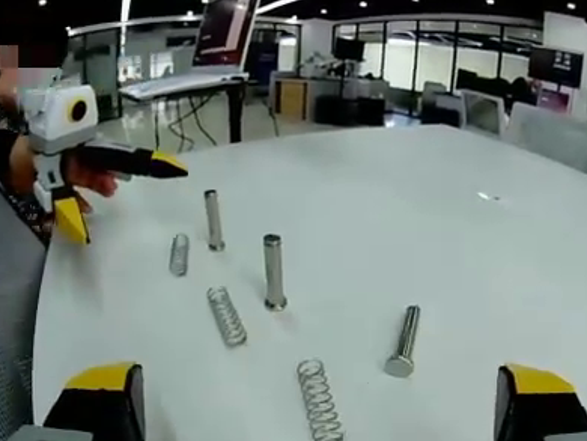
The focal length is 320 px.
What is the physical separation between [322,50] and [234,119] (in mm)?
5305

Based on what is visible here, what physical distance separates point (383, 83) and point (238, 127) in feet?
15.351

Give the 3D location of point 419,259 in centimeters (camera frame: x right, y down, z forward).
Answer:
(12.0, 3.7, 28.7)

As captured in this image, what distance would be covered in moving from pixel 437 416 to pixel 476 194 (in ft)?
1.311

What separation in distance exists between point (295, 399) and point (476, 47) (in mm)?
5870

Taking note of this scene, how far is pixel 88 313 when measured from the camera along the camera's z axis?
0.698ft

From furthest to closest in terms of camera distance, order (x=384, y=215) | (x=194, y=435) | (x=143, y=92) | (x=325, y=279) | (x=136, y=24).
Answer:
(x=136, y=24)
(x=143, y=92)
(x=384, y=215)
(x=325, y=279)
(x=194, y=435)

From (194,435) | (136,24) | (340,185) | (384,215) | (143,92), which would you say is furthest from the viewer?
(136,24)

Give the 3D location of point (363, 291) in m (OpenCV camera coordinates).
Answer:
(0.056, 0.056, 0.246)

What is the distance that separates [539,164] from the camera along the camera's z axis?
0.692m

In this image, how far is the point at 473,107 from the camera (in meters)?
2.105

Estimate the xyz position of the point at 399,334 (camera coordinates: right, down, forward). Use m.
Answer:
(0.072, 0.078, 0.200)

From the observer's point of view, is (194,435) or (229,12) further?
(229,12)

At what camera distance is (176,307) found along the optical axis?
227 mm

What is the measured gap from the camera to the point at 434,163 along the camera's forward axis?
1.939 ft

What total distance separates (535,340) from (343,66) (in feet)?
17.686

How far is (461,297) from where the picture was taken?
0.767ft

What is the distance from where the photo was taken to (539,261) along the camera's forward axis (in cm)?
27.7

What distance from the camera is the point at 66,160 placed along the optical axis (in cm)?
27.1

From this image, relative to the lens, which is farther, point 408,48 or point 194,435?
point 408,48

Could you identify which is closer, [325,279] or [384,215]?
[325,279]

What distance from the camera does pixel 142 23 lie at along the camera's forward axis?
4557 mm

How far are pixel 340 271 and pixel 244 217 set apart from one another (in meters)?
0.144
